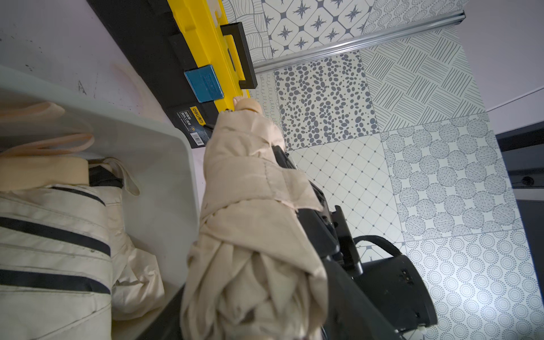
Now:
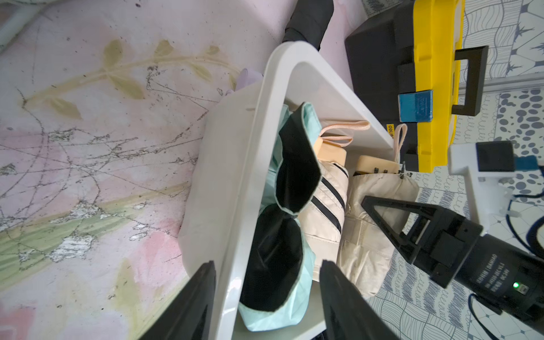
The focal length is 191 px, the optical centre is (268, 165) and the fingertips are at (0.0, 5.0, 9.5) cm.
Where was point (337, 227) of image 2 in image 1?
[90, 287]
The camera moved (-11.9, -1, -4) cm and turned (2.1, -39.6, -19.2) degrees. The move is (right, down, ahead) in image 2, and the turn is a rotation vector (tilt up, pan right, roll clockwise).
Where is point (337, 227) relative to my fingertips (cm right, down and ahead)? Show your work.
Match in image 1: (90, 287)
Lens distortion: small
Corrected for the turn = (90, 287) rotated by (-2.1, 39.6, 19.2) degrees = (234, 230)
Parallax in x = 234 - 337 = -103 px
Pixels from centre = 234 - 268 = -34 px
Depth = (focal length × move right - pixels from centre × move ahead) / parallax = (191 × (-11.9) - (-34) × (-4)) / (-103) = (-2272.9 - 136) / (-103) = -2408.9 / (-103) = 23.4 cm
Right of the camera ≈ 8.5 cm
Down from the camera ≈ 7.1 cm
Offset = (right, down, depth) - fingertips = (8.5, 7.1, 23.4) - (0.0, 5.0, 9.5) = (8.5, 2.1, 13.9) cm
Between the fingers? no
